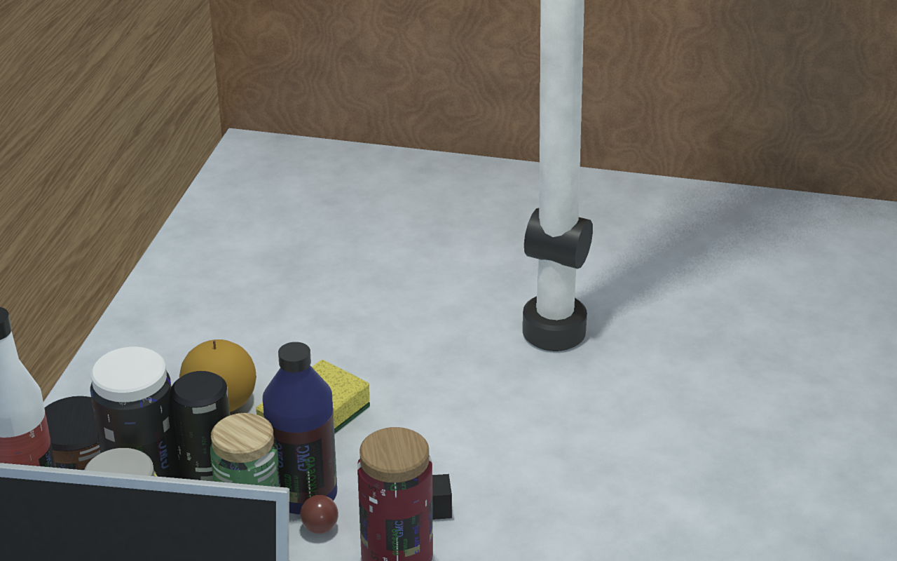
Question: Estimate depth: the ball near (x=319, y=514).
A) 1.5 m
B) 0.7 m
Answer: A

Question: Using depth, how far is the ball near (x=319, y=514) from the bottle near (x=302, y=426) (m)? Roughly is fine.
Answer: 0.1 m.

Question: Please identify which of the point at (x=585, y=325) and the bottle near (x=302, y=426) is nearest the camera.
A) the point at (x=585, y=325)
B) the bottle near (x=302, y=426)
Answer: B

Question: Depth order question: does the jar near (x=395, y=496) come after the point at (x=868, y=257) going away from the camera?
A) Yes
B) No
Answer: B

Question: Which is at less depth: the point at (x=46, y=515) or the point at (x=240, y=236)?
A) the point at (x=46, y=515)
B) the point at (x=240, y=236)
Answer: A

